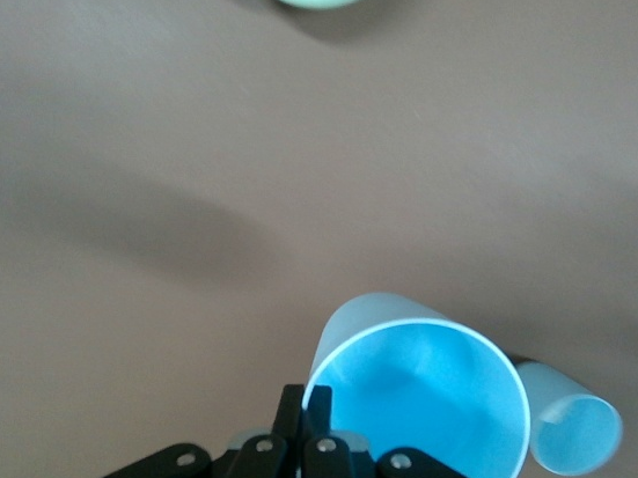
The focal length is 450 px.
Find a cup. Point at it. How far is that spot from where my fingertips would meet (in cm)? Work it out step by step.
Where the fingertips would meet: at (306, 428), depth ≈ 16.4 cm
Cup: at (561, 398), depth ≈ 37.3 cm
Forward = object depth - fingertip depth = 37.3 - 16.4 = 20.9 cm
Right of the fingertips ≈ 20.0 cm
Down from the fingertips ≈ 5.5 cm
Total distance = sqrt(forward^2 + right^2 + down^2) = sqrt(20.9^2 + 20.0^2 + 5.5^2) = 29.4 cm
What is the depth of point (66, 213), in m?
0.381
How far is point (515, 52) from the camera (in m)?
0.373
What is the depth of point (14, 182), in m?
0.372
